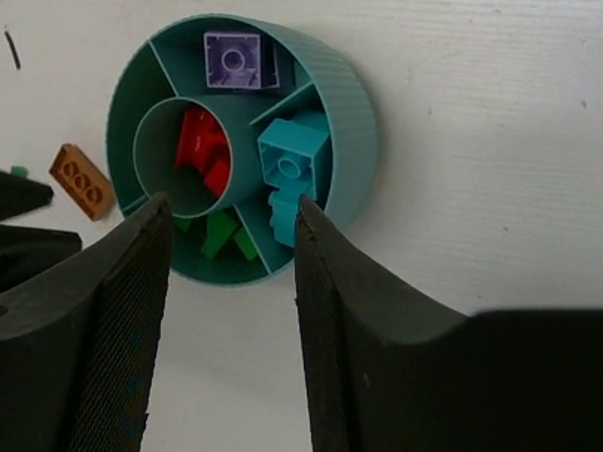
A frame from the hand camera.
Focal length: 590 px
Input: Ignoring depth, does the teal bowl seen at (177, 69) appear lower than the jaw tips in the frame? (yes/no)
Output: no
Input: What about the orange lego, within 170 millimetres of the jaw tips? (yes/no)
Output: no
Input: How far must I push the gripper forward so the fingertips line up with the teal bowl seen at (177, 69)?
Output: about 162 millimetres
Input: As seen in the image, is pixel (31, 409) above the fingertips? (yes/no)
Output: no
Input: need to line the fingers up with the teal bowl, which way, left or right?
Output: left
